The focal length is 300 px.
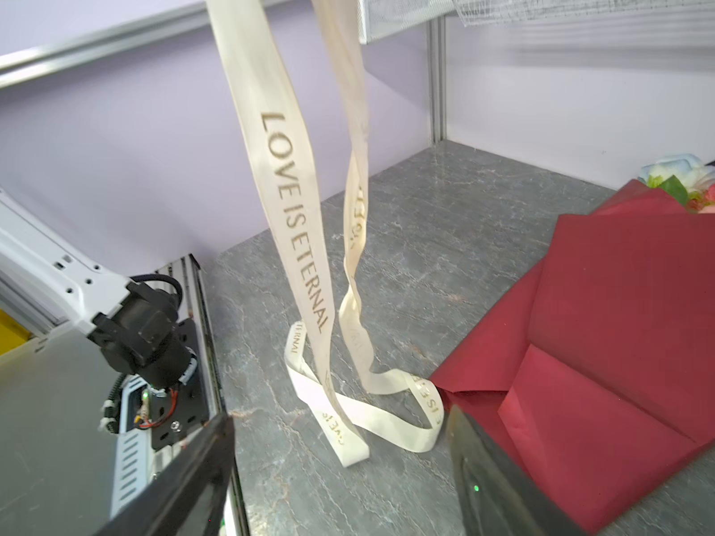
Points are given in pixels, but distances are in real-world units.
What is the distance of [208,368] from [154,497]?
0.431 meters

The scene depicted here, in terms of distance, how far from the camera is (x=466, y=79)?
731mm

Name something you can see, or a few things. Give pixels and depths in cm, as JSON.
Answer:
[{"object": "table", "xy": [256, 295], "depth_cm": 53.5}]

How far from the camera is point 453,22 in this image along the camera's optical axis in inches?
27.28

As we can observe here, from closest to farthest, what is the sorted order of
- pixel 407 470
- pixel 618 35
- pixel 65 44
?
1. pixel 407 470
2. pixel 65 44
3. pixel 618 35

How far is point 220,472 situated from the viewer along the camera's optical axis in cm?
8.2

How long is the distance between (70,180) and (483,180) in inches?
31.79

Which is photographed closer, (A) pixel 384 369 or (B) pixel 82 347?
(A) pixel 384 369

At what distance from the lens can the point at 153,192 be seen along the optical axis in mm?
593

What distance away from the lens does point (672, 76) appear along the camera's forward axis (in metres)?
0.455

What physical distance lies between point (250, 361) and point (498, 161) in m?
0.649

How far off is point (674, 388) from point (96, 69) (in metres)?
0.843

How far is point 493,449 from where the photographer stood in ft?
0.257

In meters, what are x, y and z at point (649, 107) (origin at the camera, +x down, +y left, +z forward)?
(-0.236, -0.457, 0.491)

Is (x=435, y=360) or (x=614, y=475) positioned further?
(x=435, y=360)

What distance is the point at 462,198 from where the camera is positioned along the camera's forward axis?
2.040ft

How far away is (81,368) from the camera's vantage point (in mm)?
487

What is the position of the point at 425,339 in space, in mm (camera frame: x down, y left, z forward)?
(88, -88, 408)
